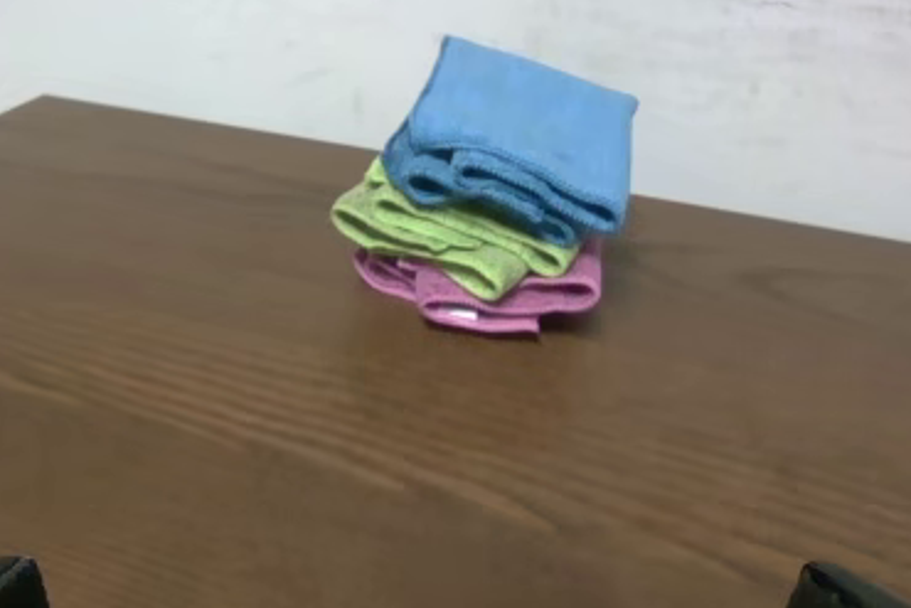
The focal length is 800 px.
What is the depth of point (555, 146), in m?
0.413
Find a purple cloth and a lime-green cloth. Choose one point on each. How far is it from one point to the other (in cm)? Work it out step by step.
Purple cloth: pixel (407, 279), depth ~ 44.9 cm
Lime-green cloth: pixel (483, 252), depth ~ 40.6 cm
Difference across the image ~ 4.1 cm
Depth difference = 44.9 - 40.6 = 4.3 cm
Straight-line distance = sqrt(difference across the image**2 + depth difference**2) = sqrt(4.1**2 + 4.3**2) = 5.9 cm
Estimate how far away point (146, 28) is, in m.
0.706
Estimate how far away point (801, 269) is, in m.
0.524
